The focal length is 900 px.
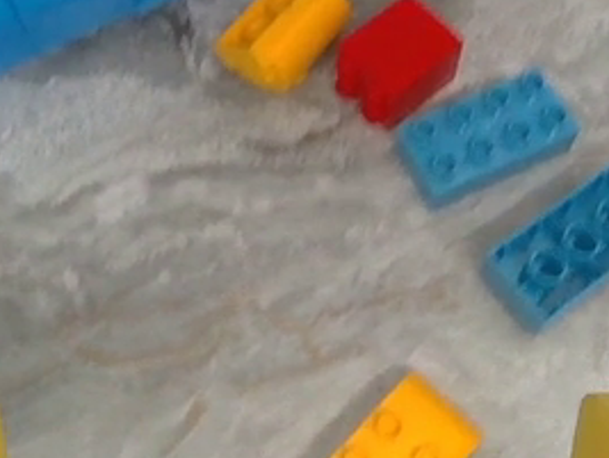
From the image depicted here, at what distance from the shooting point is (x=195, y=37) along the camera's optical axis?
0.383 meters

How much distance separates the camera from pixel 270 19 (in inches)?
14.29

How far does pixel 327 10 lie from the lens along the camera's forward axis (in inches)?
13.88

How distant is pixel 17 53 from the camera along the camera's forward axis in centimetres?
34.5

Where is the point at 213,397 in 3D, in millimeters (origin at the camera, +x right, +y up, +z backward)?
(-33, -59, -330)

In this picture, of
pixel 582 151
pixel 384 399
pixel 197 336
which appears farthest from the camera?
pixel 582 151

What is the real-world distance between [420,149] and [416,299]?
0.056 metres

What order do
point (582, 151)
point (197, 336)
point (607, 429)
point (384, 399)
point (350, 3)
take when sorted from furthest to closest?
1. point (350, 3)
2. point (582, 151)
3. point (197, 336)
4. point (384, 399)
5. point (607, 429)

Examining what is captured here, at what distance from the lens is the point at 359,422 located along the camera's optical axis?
32.6cm

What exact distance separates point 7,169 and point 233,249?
0.100 m

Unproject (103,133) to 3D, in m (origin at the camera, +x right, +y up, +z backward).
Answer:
(-0.083, 0.040, -0.367)

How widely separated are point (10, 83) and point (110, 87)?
0.145 feet

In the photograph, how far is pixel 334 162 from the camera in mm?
361

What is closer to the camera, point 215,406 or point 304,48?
point 215,406

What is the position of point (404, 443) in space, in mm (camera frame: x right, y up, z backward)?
(32, -69, -306)

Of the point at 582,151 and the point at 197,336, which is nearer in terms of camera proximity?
the point at 197,336

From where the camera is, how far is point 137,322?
340 millimetres

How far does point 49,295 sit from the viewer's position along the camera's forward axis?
34.4 cm

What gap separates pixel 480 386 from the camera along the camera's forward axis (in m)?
0.330

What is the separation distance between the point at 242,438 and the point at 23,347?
0.290ft

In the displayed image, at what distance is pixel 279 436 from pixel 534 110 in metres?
0.154

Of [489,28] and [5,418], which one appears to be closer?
[5,418]

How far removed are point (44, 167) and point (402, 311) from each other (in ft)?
0.506
